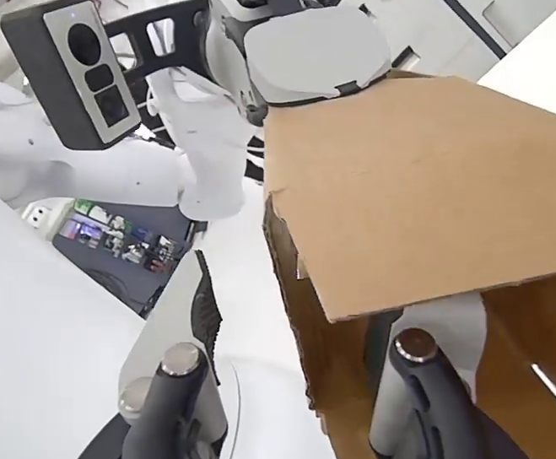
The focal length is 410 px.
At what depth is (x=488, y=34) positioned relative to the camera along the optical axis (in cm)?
83.4

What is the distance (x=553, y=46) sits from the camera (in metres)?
0.533

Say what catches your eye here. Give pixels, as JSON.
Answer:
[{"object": "carton wall", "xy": [326, 384]}]

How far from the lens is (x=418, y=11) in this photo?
0.813 metres

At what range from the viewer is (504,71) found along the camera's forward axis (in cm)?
60.3

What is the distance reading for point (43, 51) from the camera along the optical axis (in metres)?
0.203

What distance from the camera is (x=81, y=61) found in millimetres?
215

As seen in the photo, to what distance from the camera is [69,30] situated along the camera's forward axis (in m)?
0.207

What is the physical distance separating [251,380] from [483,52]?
84.3 cm

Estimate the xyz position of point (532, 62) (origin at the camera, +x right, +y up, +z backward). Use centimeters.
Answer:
(36.5, 24.4, -55.4)

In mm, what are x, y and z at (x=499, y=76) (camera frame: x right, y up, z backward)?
(341, 241, -607)

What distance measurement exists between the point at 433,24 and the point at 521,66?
0.318 metres

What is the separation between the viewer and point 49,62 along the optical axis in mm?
206
